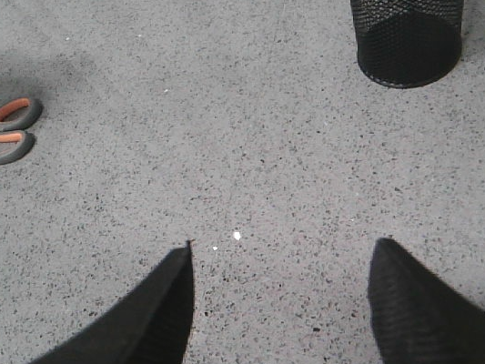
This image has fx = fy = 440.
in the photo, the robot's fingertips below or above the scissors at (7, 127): below
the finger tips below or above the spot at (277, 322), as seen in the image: above
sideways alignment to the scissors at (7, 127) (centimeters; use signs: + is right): -26
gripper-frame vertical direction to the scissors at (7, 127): down
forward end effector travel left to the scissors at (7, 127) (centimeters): 32
